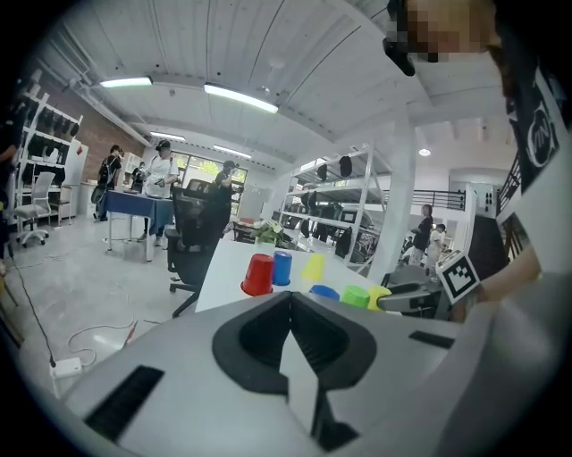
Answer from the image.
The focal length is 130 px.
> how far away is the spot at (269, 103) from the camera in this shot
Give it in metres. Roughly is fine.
1.57 m
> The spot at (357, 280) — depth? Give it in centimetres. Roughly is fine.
49 cm
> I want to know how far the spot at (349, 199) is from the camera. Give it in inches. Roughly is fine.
77 in
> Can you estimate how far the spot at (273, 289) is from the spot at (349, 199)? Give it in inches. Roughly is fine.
79 in
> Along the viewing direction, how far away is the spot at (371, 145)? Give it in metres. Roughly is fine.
1.18 m
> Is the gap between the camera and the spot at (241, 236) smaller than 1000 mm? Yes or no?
no
